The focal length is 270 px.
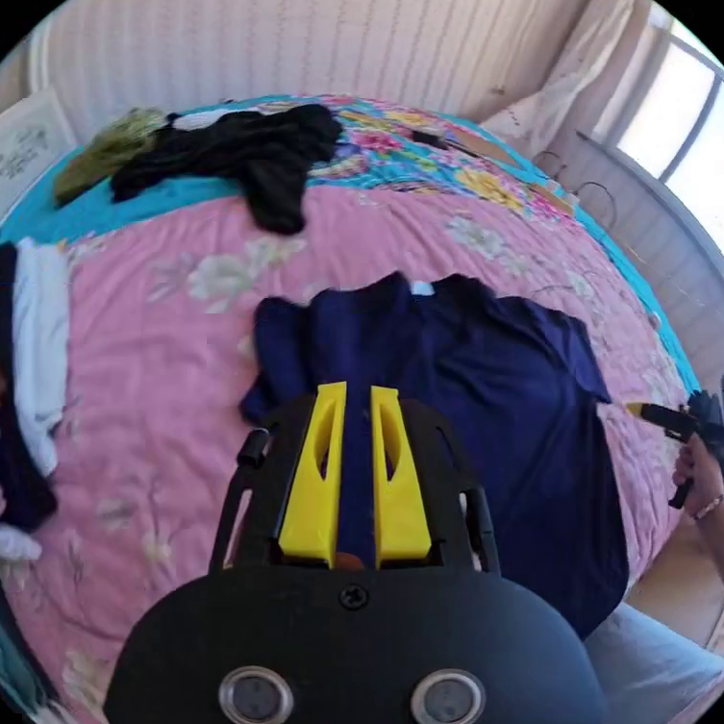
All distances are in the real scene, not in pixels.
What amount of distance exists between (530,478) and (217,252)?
0.51 meters

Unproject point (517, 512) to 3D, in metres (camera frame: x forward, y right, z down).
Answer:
(0.241, 0.175, 0.165)

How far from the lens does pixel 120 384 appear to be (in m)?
0.23

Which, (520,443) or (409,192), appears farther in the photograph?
(409,192)

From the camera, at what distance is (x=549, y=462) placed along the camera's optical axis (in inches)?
10.73

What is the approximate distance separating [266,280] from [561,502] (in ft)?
1.55

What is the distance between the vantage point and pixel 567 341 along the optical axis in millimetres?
383

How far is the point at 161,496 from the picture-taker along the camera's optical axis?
190 millimetres

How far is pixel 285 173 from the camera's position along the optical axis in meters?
0.43

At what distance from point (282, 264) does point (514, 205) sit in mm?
717

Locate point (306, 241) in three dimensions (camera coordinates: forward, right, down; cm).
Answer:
(37.8, -8.2, -18.0)

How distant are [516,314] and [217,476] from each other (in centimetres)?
44.6

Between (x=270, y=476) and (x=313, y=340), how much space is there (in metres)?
0.22

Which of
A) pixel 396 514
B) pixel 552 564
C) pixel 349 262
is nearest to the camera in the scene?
pixel 396 514

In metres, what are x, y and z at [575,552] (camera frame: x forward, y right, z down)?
(0.221, 0.274, 0.234)

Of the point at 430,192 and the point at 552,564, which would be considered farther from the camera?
the point at 430,192

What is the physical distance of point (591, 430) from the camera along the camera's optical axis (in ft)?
0.97

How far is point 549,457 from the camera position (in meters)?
0.28

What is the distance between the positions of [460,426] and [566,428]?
169 mm

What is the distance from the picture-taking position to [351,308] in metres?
0.33

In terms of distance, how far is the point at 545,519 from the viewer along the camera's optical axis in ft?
0.78

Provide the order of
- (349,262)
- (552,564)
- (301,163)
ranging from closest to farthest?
(552,564) < (349,262) < (301,163)
